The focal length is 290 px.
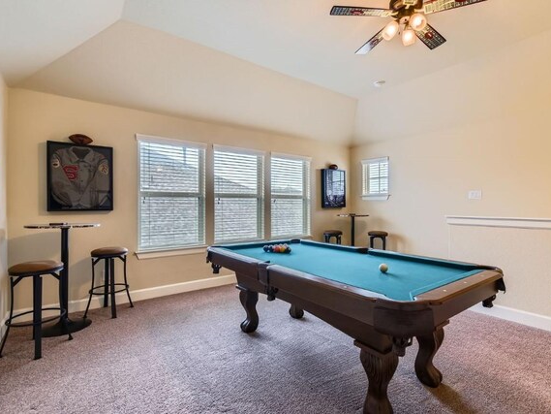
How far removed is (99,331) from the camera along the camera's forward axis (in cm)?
295

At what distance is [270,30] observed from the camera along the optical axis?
2.95 m

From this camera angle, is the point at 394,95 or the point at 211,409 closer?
the point at 211,409

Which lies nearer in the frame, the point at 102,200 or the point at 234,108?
the point at 102,200

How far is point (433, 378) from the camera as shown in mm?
1978

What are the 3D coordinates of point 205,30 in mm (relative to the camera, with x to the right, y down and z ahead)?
(-702, -1783, 2999)

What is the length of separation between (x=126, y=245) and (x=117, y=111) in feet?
5.48

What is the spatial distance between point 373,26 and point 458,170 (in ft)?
8.02

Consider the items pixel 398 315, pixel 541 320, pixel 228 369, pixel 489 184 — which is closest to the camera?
pixel 398 315

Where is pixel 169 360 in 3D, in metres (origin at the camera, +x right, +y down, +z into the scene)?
(-0.85, 1.23, 2.40)

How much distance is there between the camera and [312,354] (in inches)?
96.1

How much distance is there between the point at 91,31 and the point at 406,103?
4.00m

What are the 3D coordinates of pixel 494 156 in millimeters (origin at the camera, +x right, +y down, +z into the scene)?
(2868, -660, 3761)

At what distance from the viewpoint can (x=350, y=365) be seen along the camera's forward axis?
89.6 inches

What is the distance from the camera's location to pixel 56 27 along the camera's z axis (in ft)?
8.13

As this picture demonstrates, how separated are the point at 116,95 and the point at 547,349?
5.12 metres

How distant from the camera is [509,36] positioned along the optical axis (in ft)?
9.42

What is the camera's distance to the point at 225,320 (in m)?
3.19

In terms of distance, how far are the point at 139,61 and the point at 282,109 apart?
2.03 m

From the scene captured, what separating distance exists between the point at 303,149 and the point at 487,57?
2891mm

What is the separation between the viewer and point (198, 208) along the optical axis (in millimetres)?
4323

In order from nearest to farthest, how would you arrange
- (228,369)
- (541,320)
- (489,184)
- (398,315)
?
1. (398,315)
2. (228,369)
3. (541,320)
4. (489,184)
